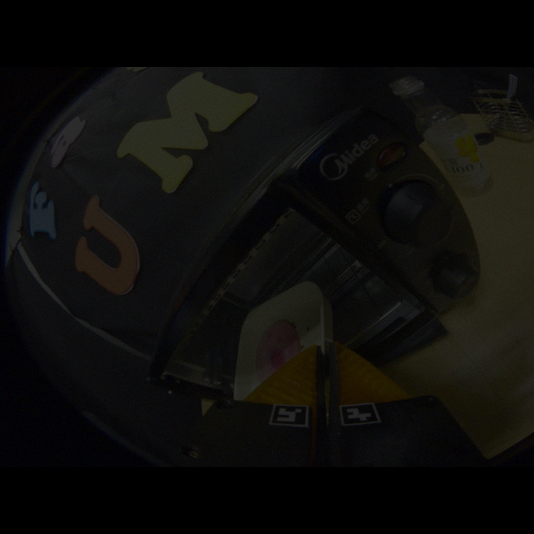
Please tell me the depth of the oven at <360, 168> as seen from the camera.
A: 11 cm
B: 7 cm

B

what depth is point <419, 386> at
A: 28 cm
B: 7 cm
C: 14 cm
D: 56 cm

C

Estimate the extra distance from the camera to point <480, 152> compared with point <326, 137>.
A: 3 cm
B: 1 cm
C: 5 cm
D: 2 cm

C

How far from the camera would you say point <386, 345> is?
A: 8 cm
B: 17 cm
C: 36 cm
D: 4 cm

B

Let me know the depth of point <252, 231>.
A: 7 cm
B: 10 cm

B

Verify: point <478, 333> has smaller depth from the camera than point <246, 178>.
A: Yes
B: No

A

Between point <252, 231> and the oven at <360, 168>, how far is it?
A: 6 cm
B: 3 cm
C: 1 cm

A

